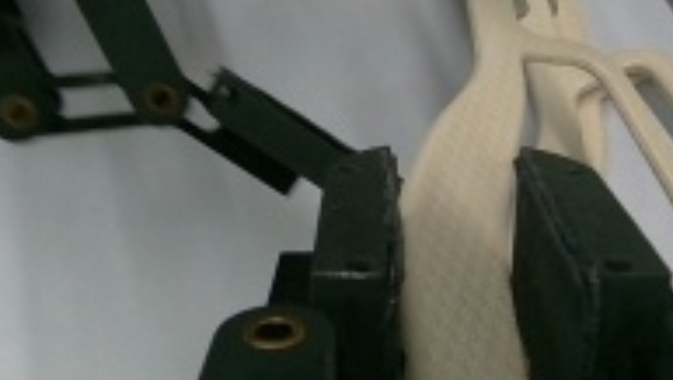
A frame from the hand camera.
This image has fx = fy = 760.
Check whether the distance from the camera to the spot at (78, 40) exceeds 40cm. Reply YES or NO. NO
